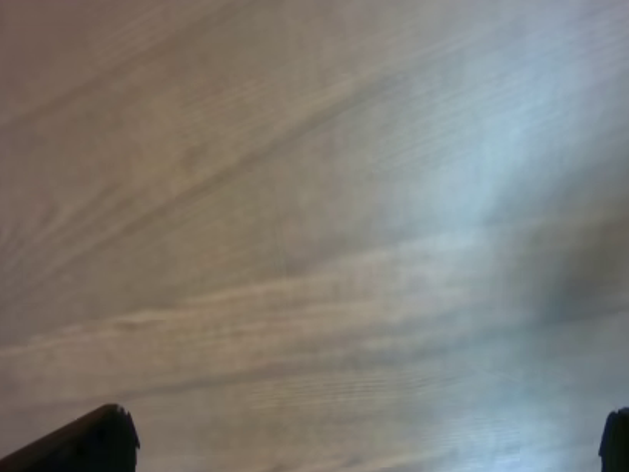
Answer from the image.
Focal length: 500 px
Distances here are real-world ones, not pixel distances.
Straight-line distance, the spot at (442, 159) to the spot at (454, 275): 8.3 cm.
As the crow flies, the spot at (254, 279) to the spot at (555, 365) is 24.1 cm.
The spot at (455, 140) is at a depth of 33.2 cm.
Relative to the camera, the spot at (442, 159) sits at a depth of 33.8 cm.
